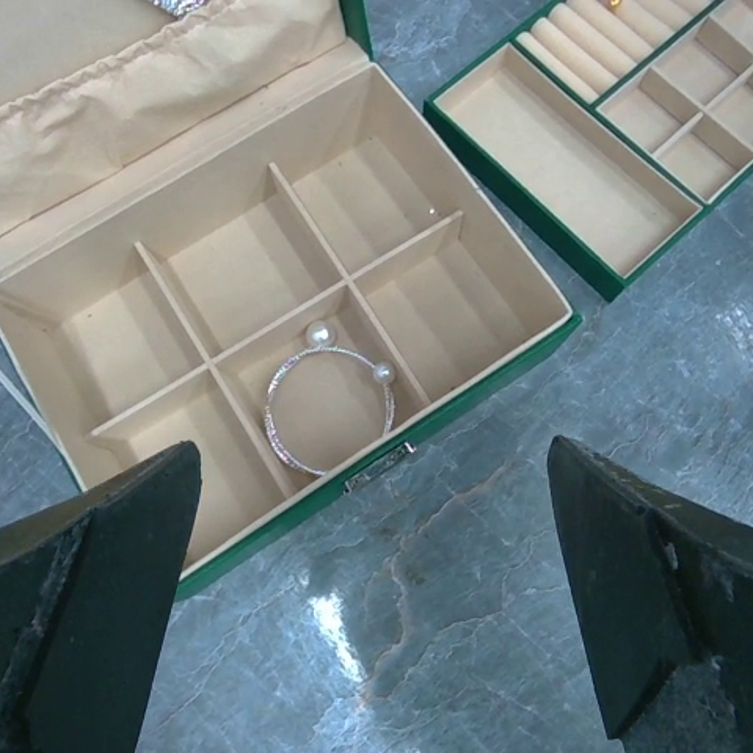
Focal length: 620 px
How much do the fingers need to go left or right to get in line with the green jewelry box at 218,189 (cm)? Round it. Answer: Best guess: 8 cm to the left.
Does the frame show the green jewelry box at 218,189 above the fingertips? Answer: Yes.
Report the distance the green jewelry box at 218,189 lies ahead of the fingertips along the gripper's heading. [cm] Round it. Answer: 20 cm or so.
